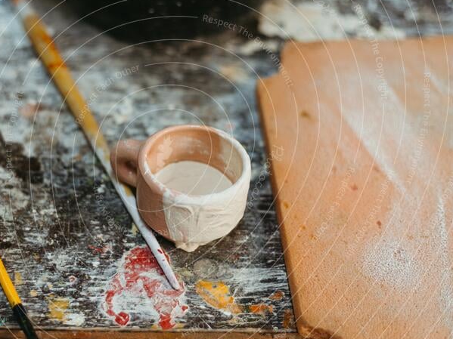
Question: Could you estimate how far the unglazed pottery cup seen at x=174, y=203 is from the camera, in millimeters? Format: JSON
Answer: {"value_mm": 401}

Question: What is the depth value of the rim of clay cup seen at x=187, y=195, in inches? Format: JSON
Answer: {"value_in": 15.7}

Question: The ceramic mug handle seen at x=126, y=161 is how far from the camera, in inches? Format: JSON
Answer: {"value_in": 17.2}

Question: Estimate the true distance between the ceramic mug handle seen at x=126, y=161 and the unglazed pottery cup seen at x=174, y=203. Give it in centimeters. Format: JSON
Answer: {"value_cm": 4.8}

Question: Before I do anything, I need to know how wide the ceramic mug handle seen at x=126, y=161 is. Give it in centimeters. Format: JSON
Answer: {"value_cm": 1.4}

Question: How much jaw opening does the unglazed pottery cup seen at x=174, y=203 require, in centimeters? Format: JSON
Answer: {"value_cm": 5.8}

